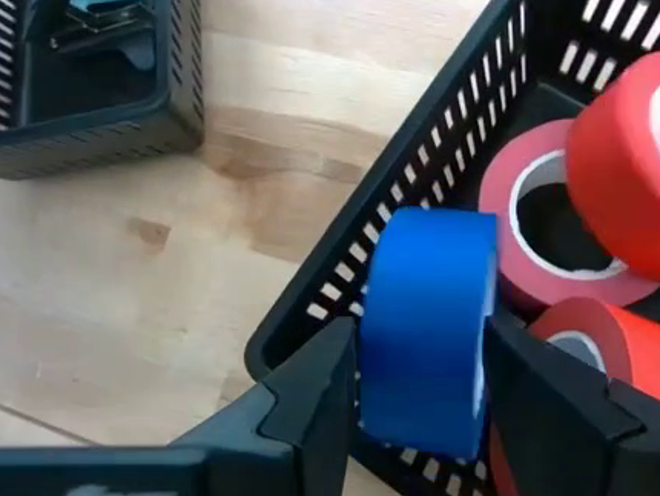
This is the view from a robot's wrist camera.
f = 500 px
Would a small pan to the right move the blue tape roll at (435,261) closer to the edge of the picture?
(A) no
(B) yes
(A) no
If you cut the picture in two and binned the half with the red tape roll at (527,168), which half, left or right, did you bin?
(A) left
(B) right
(B) right
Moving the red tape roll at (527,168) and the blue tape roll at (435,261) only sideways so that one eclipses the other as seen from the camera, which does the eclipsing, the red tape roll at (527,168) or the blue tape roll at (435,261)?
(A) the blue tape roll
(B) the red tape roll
(A) the blue tape roll
